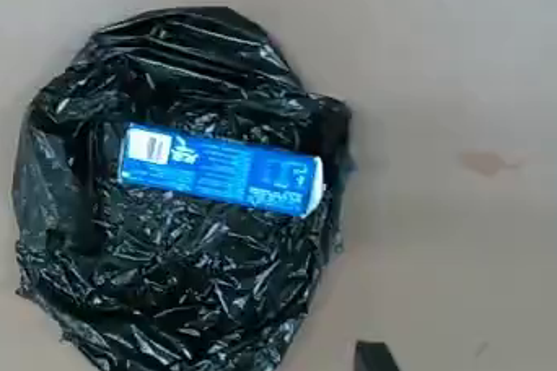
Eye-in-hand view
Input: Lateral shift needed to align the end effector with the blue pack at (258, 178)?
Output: right: 50 mm
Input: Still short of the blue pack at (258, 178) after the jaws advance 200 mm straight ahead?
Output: yes
